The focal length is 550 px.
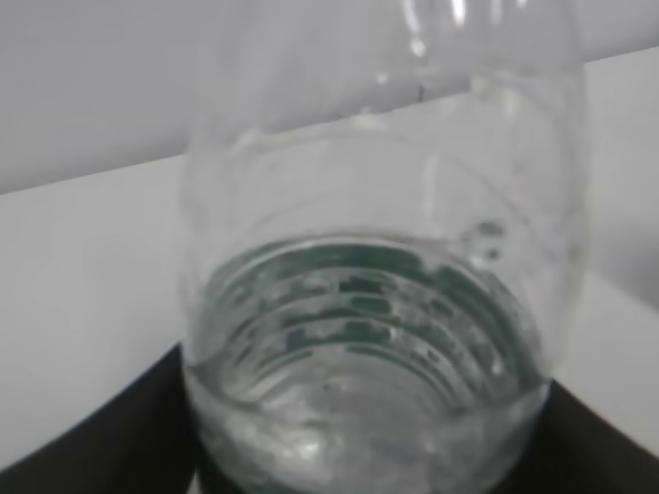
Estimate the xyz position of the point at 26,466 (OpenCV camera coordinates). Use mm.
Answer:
(-39, 28, 74)

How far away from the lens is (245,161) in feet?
1.135

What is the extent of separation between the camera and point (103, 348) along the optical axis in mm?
206

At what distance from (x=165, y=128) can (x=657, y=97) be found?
0.416 meters

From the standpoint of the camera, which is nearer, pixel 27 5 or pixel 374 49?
pixel 27 5

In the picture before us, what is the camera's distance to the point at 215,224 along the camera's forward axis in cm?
28.6

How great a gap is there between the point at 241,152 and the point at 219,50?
0.064 m

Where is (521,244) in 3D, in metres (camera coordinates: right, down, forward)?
(0.097, -0.001, 0.277)

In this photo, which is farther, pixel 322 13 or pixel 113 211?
pixel 322 13

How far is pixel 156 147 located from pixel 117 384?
0.910 ft

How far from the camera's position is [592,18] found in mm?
553

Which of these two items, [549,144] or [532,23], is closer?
[549,144]

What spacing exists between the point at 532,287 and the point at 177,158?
8.77 inches

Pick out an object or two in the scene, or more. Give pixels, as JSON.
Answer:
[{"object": "bottle", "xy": [372, 341]}]

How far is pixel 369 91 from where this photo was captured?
428 mm

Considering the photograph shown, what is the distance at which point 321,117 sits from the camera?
1.338 ft

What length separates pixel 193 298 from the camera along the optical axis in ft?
0.760

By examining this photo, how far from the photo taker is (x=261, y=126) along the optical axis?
1.257 feet
